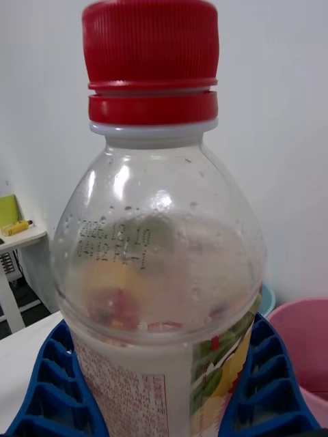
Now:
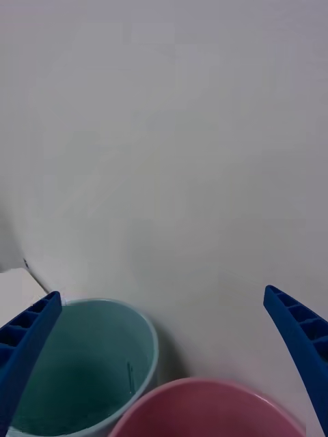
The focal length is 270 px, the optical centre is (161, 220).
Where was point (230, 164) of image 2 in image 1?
[306, 148]
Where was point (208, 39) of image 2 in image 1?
[281, 80]
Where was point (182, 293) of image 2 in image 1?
[279, 252]
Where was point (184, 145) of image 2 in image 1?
[270, 144]
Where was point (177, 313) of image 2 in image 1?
[275, 271]
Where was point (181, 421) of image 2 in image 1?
[301, 333]
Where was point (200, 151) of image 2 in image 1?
[283, 145]
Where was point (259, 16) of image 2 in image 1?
[314, 63]
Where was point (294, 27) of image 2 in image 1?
out of view
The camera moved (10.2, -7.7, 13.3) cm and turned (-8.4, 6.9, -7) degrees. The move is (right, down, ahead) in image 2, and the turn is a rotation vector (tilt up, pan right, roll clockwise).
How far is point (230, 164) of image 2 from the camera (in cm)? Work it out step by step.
In image 1: (306, 148)
Lens distortion: small
Corrected for the turn = (306, 148) rotated by (8.4, -6.9, 7) degrees = (282, 126)
Disparity in x = 282 - 230 = 52 px
Pixels from centre = 282 - 161 = 121 px
Depth = (focal length * move right - pixels from centre * move ahead) / disparity = (270 * 10.2 - 121 * 13.3) / 52 = (2754 - 1609.3) / 52 = 1144.7 / 52 = 22.0 cm
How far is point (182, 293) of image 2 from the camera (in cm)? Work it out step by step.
In image 1: (279, 252)
Lens distortion: small
Corrected for the turn = (279, 252) rotated by (8.4, -6.9, 7) degrees = (239, 223)
Disparity in y = 223 - 293 = -70 px
Pixels from centre = 223 - 220 = 3 px
Depth = (focal length * move down - pixels from centre * move ahead) / disparity = (270 * (-7.7) - 3 * 13.3) / (-70) = (-2079 - 39.9) / (-70) = -2118.9 / (-70) = 30.3 cm
